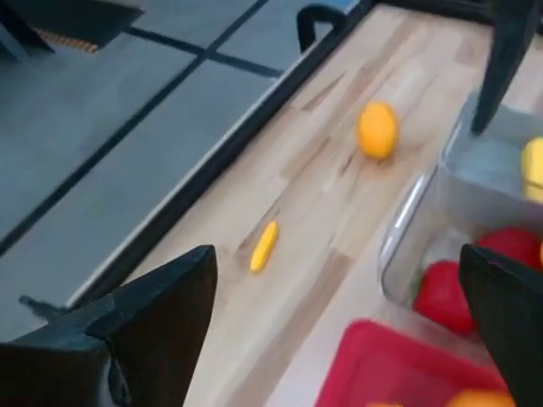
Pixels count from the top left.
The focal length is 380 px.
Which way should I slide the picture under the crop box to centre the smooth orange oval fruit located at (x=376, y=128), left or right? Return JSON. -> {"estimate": "left"}
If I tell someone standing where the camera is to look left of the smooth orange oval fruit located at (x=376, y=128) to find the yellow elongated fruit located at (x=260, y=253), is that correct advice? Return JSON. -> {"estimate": "yes"}
